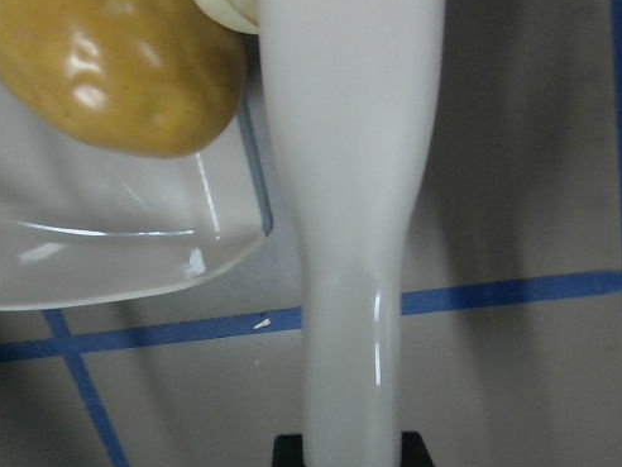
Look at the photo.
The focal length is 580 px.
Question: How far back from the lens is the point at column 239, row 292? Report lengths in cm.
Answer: 23.6 cm

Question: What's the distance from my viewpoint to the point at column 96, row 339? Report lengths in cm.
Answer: 26.0 cm

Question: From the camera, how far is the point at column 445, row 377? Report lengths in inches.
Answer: 9.2 in

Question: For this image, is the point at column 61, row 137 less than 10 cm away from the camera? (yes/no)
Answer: no

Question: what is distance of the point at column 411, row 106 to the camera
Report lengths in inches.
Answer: 4.7 in

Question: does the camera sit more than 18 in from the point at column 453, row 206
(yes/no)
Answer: no

